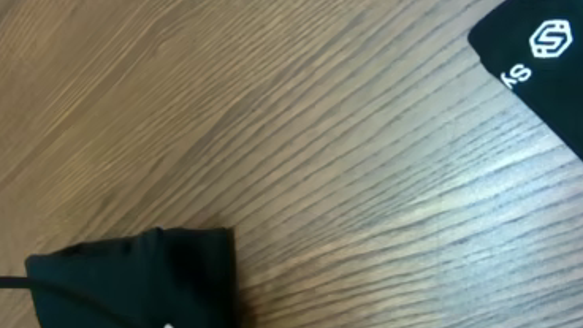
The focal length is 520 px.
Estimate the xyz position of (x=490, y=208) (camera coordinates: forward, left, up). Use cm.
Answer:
(29.3, -10.8, -2.5)

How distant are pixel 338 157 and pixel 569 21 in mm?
142

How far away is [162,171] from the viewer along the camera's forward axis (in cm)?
41.4

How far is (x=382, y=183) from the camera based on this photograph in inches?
12.71

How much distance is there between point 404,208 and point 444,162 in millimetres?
35

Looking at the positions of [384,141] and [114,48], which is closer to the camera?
[384,141]

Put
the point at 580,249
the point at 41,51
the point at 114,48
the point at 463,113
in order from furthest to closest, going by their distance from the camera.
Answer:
the point at 41,51 > the point at 114,48 > the point at 463,113 > the point at 580,249

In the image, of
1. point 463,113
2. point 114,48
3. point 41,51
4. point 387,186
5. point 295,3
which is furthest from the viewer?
point 41,51

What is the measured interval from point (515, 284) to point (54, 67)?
435 mm

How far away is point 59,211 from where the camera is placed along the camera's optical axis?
48.3 cm

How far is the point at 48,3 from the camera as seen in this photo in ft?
1.612

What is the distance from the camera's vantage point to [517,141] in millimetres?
287

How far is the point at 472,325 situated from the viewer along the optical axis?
11.64 inches

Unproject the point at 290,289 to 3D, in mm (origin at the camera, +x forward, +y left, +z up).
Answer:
(354, 1, -87)

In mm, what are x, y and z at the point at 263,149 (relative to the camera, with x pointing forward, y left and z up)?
(366, 21, 10)

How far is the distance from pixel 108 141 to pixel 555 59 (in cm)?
34.4

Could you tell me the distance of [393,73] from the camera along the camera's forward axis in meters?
0.321

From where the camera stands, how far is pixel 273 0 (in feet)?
1.190

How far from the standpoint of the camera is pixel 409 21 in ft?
1.038

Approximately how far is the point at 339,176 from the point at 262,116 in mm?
73

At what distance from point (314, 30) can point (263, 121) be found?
7.0 cm

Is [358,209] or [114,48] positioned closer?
[358,209]

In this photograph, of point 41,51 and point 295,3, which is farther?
point 41,51
